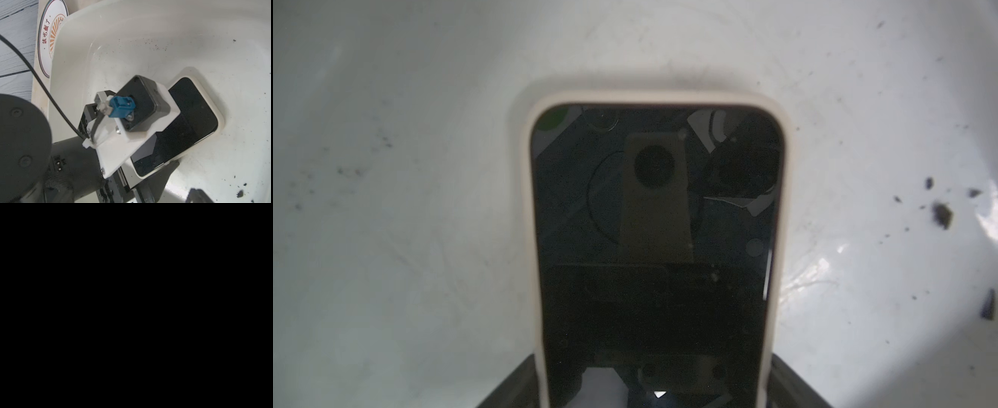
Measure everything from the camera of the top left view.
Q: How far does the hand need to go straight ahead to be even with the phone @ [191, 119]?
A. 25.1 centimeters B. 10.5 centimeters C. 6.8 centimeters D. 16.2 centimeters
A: B
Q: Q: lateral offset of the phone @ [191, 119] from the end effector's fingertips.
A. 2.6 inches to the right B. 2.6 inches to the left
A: A
